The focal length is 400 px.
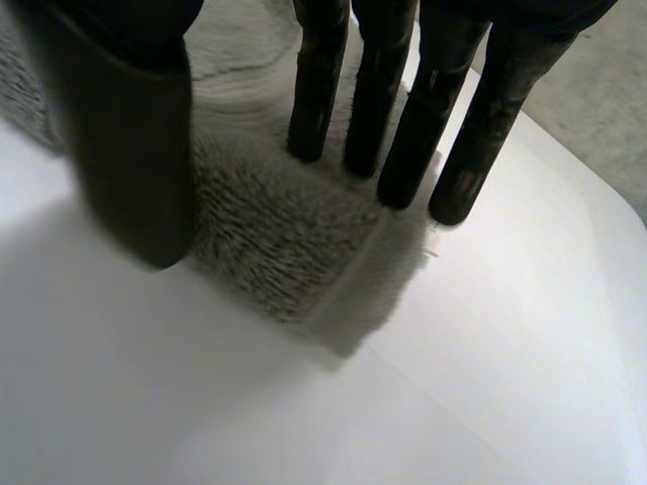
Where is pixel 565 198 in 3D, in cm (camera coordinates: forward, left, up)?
(37.2, -23.1, 3.8)

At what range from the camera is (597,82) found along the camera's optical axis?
50.8 centimetres

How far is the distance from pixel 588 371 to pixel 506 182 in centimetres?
15.0

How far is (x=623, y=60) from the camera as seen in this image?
0.488 metres

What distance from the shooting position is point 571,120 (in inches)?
21.32

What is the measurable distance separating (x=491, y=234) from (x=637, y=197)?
0.474m

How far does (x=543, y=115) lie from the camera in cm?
55.2

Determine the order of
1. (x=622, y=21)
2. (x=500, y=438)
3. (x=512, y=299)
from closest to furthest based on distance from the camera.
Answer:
(x=500, y=438), (x=512, y=299), (x=622, y=21)

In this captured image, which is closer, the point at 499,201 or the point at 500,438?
the point at 500,438

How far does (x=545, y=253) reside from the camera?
0.845ft

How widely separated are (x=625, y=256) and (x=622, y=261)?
0.064ft

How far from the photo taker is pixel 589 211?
1.295 ft

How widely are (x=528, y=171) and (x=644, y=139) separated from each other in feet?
0.958

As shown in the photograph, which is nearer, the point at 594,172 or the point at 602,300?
the point at 602,300

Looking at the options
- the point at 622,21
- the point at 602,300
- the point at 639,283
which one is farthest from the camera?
the point at 622,21

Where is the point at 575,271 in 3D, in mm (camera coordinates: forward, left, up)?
(267, -173, -22)

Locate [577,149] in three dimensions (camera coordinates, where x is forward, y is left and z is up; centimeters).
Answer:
(55.5, -36.3, 12.7)

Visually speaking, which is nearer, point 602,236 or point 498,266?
point 498,266

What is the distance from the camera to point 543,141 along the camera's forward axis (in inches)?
19.46

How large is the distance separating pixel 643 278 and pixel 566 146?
0.269 m

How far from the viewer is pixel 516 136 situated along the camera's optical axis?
426mm

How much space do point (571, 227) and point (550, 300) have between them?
13.4 centimetres

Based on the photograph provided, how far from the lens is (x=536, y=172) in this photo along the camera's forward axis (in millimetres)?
374
